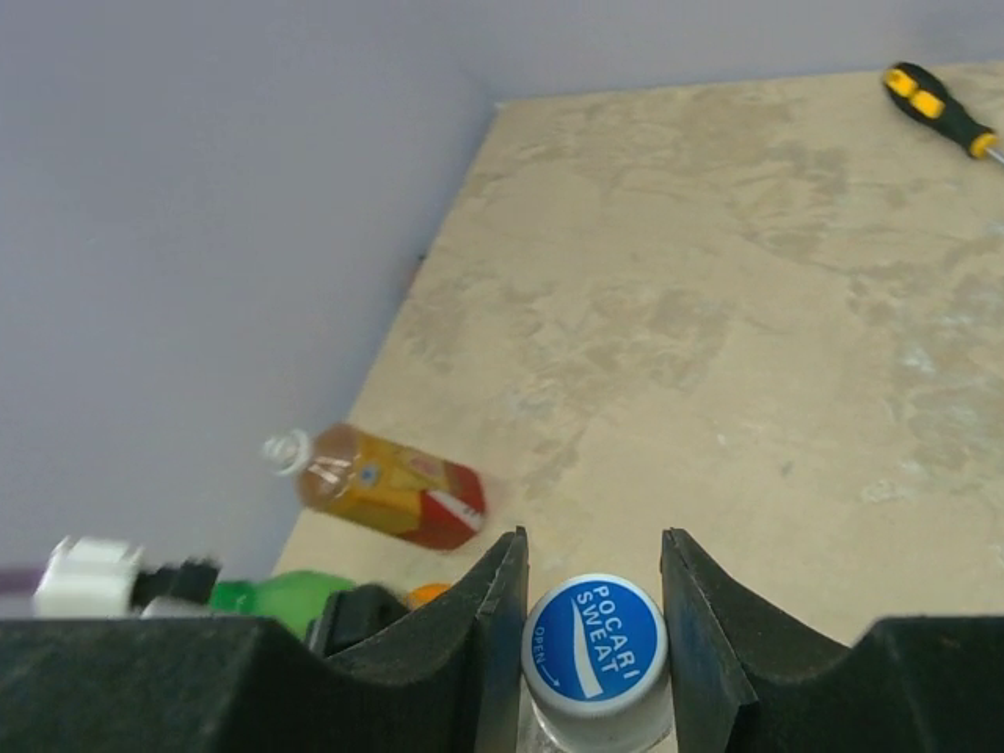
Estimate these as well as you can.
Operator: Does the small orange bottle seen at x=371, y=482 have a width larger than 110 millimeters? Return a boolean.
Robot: false
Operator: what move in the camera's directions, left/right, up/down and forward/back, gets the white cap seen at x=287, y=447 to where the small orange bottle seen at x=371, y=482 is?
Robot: 47 millimeters right / 27 millimeters down / 26 millimeters forward
